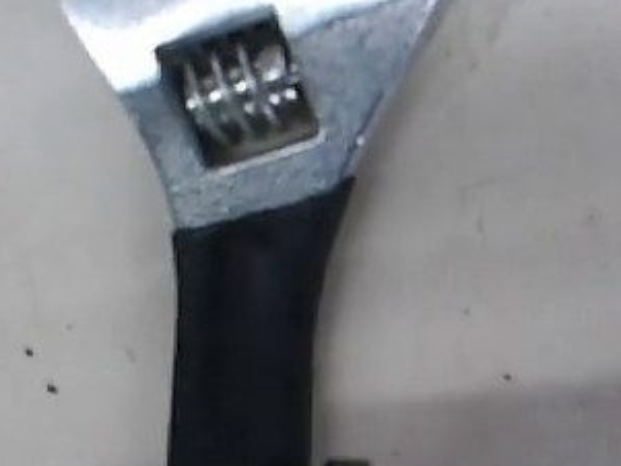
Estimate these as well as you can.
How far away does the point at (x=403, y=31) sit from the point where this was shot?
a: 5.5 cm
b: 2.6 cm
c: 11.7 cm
c

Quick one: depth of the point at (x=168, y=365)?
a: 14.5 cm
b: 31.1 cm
a

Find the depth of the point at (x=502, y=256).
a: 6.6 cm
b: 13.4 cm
b

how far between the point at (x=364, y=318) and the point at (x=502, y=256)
2.0 cm.

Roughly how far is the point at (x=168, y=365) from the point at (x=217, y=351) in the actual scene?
1.9 cm.

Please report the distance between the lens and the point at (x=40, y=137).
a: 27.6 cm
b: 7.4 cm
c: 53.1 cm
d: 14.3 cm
d

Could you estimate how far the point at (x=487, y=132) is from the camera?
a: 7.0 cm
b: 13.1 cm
b

